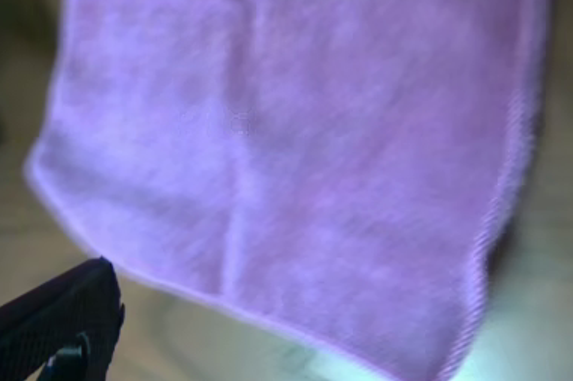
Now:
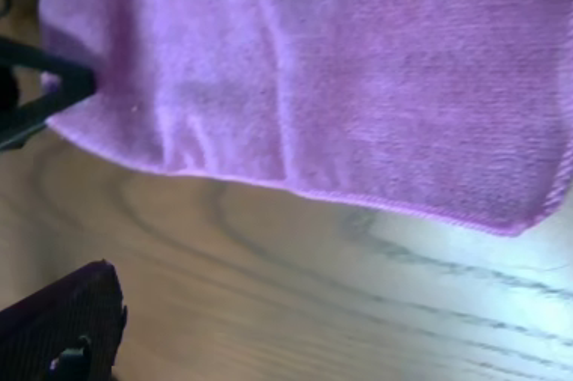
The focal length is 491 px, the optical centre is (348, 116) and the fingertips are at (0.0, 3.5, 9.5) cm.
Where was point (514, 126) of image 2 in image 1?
[429, 294]
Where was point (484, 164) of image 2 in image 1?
[401, 321]
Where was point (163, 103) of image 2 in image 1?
[118, 198]
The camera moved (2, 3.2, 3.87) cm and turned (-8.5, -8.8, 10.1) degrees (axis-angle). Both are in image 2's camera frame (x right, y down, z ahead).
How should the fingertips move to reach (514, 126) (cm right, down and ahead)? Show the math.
Match in image 1: (429, 294)
Lens distortion: small
With the camera's turn undone = (429, 294) rotated by (8.5, 8.8, -10.1) degrees = (528, 198)
Disparity in y = 198 - 126 = 72 px
Pixels from centre = 198 - 116 = 82 px
Depth = (focal length * move down - pixels from centre * move ahead) / disparity = (491 * 3.2 - 82 * 3.87) / 72 = (1571.2 - 317.34) / 72 = 1253.86 / 72 = 17.4 cm
Right of the camera = (x - centre x) * depth / focal length = (514 - 348) * 17.4 / 491 = 5.9 cm
Down from the camera = (y - centre y) * depth / focal length = (126 - 116) * 17.4 / 491 = 0.4 cm
From the fingertips = (right, down, depth) - fingertips = (5.9, 0.4, 17.4) - (0.0, 3.5, 9.5) = (5.9, -3.1, 7.9) cm
Between the fingers? no
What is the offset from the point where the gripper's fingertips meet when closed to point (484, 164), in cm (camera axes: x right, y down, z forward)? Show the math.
Match in image 1: (401, 321)
Lens distortion: small
With the camera's turn undone = (401, 321) rotated by (8.5, 8.8, -10.1) degrees = (503, 227)
Disparity in y = 227 - 164 = 63 px
Pixels from centre = 227 - 116 = 111 px
Depth = (focal length * move down - pixels from centre * move ahead) / disparity = (491 * 3.2 - 111 * 3.87) / 63 = (1571.2 - 429.57) / 63 = 1141.63 / 63 = 18.1 cm
Right of the camera = (x - centre x) * depth / focal length = (484 - 348) * 18.1 / 491 = 5.0 cm
Down from the camera = (y - centre y) * depth / focal length = (164 - 116) * 18.1 / 491 = 1.8 cm
From the fingertips = (right, down, depth) - fingertips = (5.0, 1.8, 18.1) - (0.0, 3.5, 9.5) = (5.0, -1.7, 8.6) cm
Between the fingers? no
